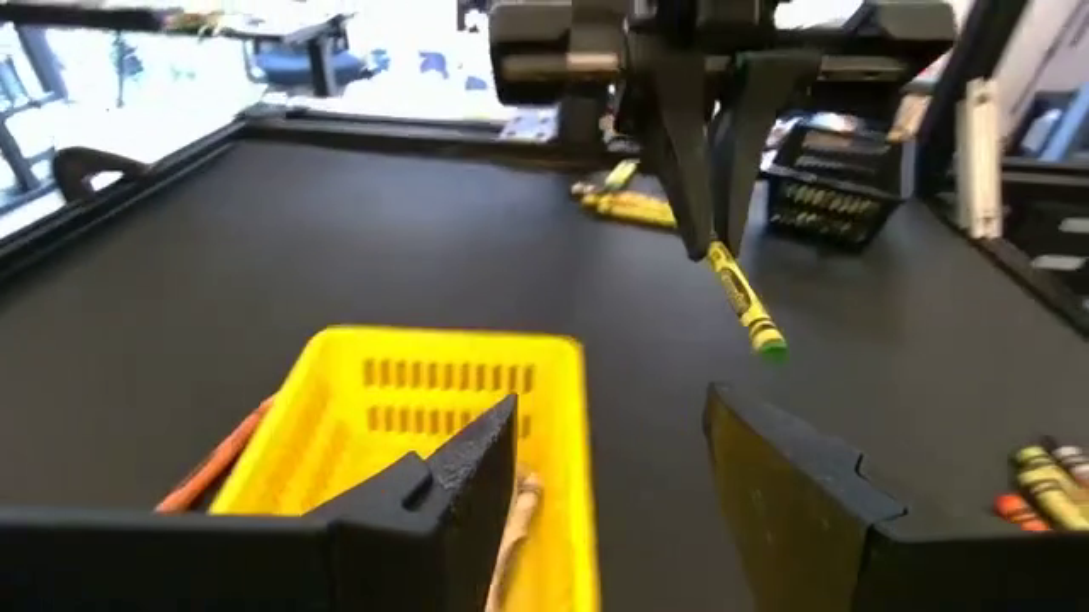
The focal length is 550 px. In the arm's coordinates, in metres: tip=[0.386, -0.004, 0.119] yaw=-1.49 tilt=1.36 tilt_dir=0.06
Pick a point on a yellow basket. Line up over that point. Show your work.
Yellow basket: pixel (562, 368)
Where the gripper would land: below the image
Offset right in the image ≈ 0.000 m
Offset up in the image ≈ 0.100 m
Image right, in the arm's axes = (cos(yaw), sin(yaw)) = (cos(-1.49), sin(-1.49)) = (0.081, -0.997)
Image up, in the arm's axes = (-sin(yaw), cos(yaw)) = (0.997, 0.081)
Move = offset right × image right + offset up × image up = 0.000 × (0.081, -0.997) + 0.100 × (0.997, 0.081) = (0.100, 0.008) m
New position = tip + move = (0.386, -0.004) + (0.100, 0.008) = (0.486, 0.004) m
Length of the move = √(0.100² + 0.008²) = 0.100 m
Lined up before the move (within 0.02 m)? 0.100 ≥ 0.02, so no
